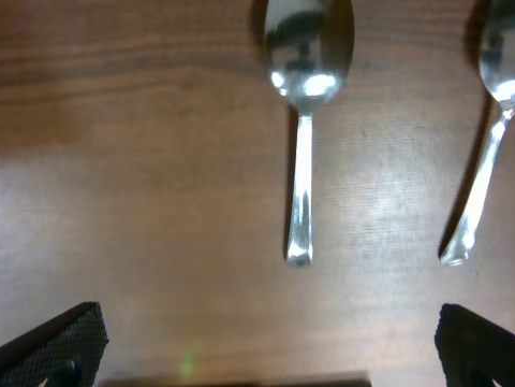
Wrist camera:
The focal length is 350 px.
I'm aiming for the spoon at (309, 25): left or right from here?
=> right
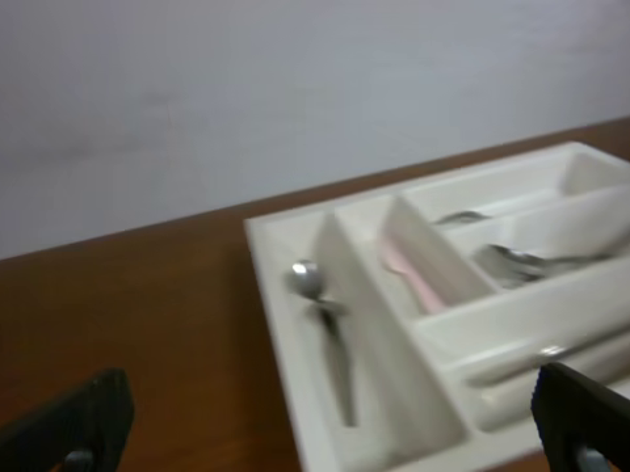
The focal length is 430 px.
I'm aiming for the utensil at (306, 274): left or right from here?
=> left
